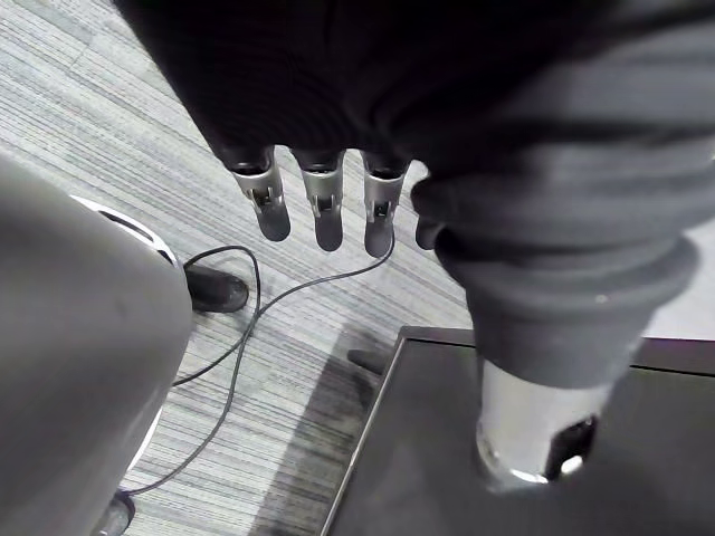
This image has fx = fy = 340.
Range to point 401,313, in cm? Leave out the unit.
65.1

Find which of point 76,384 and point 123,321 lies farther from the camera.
point 123,321

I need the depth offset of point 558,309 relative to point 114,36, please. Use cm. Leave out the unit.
-44.4

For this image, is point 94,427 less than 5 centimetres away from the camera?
No.

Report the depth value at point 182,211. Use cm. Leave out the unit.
52.7

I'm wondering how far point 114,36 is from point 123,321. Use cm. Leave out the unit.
62.0

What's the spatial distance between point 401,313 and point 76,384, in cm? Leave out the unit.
56.5

